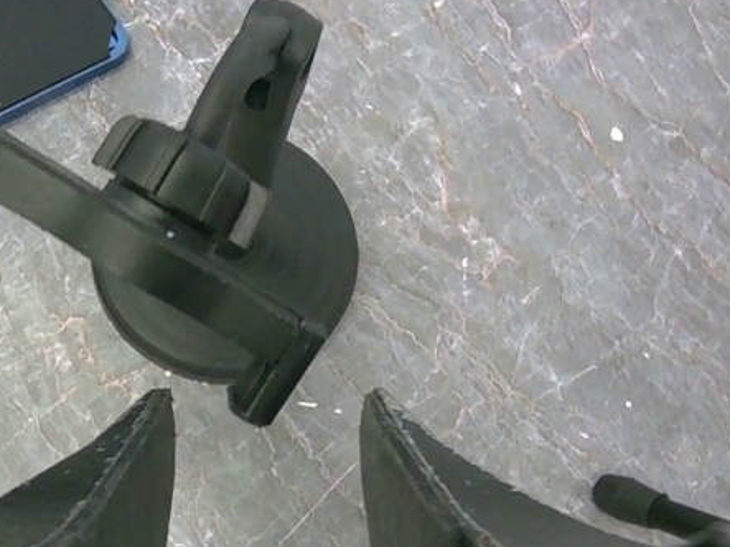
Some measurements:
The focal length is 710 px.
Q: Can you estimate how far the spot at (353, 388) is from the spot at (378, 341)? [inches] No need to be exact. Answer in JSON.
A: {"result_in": 1}
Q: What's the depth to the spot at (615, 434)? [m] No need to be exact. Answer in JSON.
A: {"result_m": 0.33}
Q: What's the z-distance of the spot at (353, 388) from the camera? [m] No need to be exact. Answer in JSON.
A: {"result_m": 0.30}
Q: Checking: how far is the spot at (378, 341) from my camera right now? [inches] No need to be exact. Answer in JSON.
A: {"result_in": 12}
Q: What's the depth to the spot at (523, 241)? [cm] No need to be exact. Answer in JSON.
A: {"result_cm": 35}
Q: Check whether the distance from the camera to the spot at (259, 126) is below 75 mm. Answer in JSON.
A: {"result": false}
